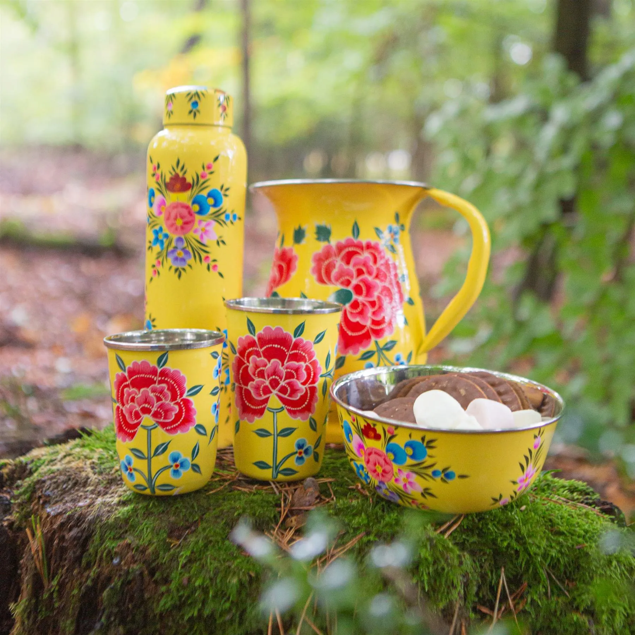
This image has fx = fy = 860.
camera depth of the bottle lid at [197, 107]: 63 centimeters
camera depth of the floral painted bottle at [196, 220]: 64 centimeters
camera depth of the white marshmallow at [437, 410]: 52 centimeters
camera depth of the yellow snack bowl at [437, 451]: 51 centimeters
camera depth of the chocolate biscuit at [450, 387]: 56 centimeters
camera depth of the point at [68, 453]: 65 centimeters
